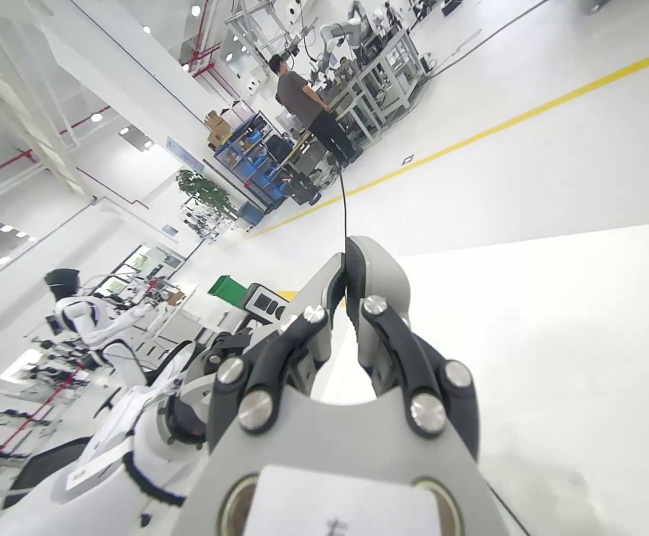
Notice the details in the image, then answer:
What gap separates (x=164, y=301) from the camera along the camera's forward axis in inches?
88.80

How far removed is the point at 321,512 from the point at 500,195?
1739mm

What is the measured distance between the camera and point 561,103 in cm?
155.7

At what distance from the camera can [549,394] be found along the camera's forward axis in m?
0.229

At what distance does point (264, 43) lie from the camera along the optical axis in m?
3.444

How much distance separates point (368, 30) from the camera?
315.6 cm

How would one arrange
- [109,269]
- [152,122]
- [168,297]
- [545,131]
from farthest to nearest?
[109,269] > [152,122] > [168,297] > [545,131]

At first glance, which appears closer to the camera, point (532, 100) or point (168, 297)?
point (532, 100)

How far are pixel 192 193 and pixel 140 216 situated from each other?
71.56 inches

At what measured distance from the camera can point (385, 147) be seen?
10.369 feet

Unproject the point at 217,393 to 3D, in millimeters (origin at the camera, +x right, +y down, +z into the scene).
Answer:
(-36, 41, 65)

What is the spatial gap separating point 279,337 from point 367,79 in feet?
14.203

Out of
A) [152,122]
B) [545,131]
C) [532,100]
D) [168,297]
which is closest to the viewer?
[545,131]

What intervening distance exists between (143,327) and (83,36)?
476.3cm

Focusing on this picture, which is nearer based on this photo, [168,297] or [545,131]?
[545,131]

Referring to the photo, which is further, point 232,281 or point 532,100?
point 232,281

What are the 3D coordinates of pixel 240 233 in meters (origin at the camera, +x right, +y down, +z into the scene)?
(-2.524, -0.414, 5.500)

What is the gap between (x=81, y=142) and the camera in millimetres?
5091

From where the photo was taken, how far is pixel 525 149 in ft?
4.951

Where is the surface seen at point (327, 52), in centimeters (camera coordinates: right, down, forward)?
(-21.6, -256.1, 292.3)

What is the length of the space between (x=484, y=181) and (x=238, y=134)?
446.2 cm

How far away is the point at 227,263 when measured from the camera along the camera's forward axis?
179.46 inches

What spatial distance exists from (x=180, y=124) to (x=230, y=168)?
3.490 ft
